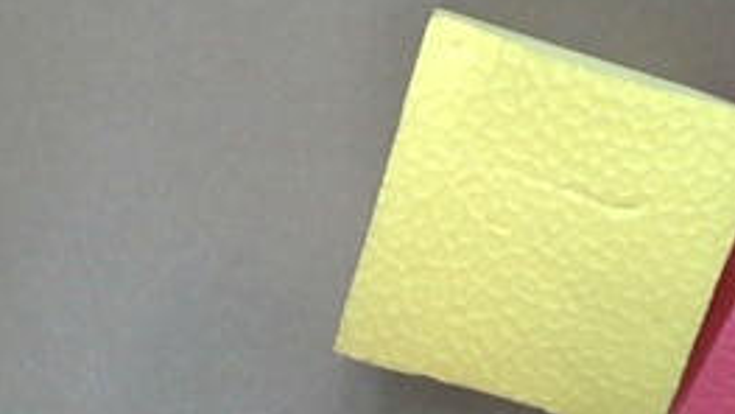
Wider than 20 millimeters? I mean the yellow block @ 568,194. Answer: Yep.
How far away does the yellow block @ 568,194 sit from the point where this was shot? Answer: 175 millimeters.
